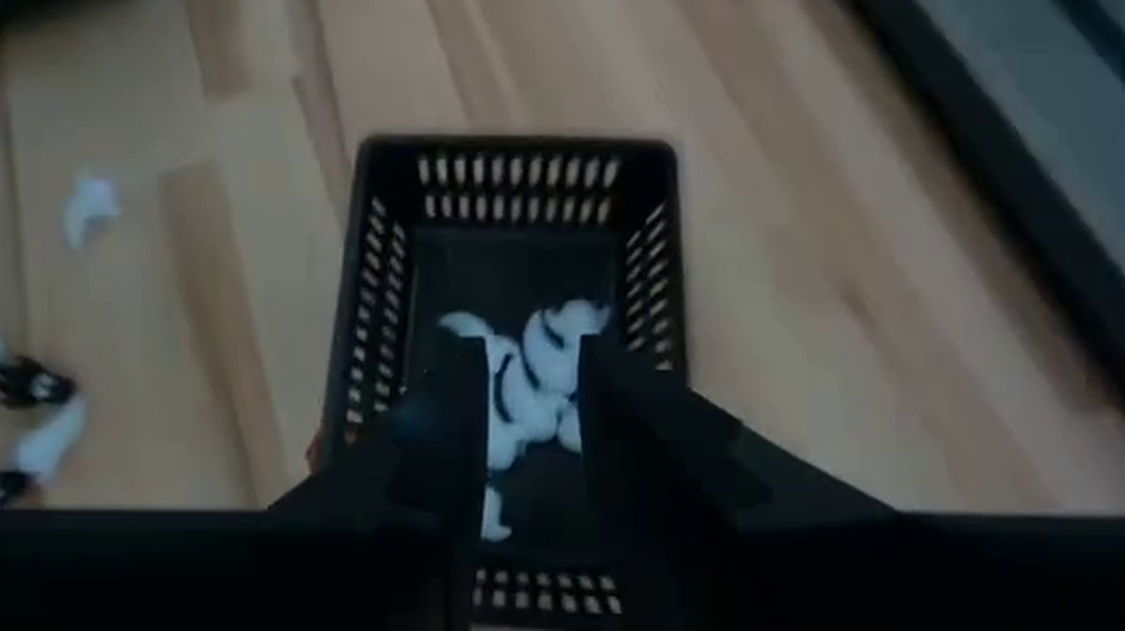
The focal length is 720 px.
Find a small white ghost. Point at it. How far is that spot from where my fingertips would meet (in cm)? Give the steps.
Where the fingertips would meet: at (530, 362), depth ≈ 10.9 cm
Small white ghost: at (94, 205), depth ≈ 31.1 cm
Ahead = object depth − fingertip depth = 31.1 − 10.9 = 20.2 cm
Right of the fingertips ≈ -17.1 cm
Down from the fingertips ≈ -3.4 cm
Straight-line distance = √(ahead² + right² + down²) = √(20.2² + (-17.1)² + (-3.4)²) = 26.7 cm
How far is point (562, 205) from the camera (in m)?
0.278
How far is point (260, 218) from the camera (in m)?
0.309
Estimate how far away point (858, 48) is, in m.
0.319
